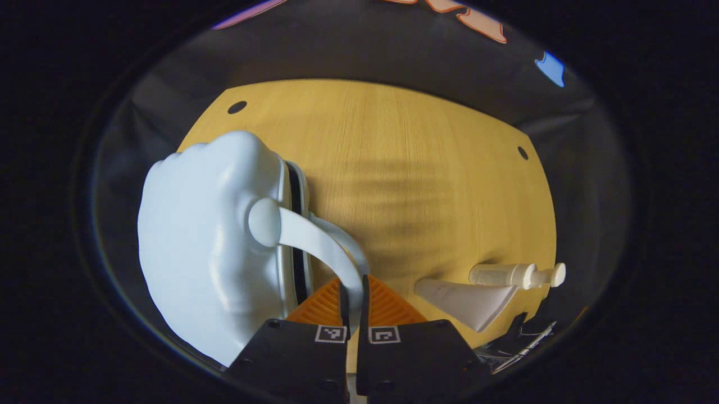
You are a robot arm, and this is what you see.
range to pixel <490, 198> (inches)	11.3
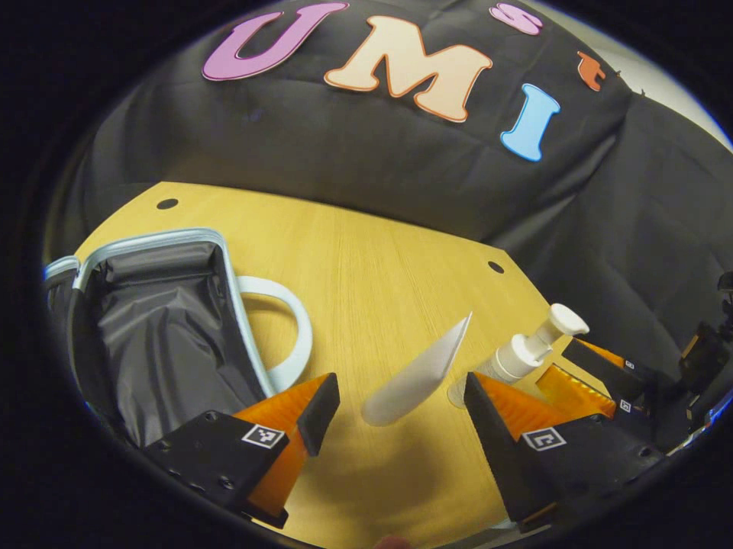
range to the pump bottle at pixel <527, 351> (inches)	7.0
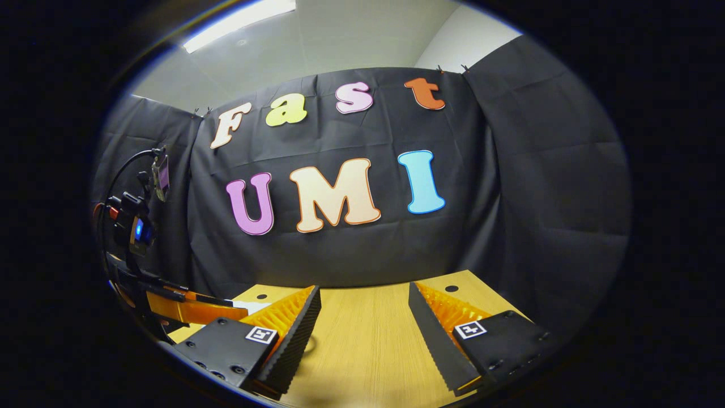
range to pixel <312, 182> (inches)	30.7
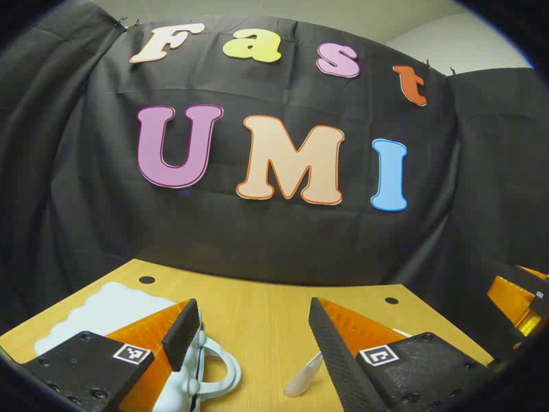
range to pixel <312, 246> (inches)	27.6
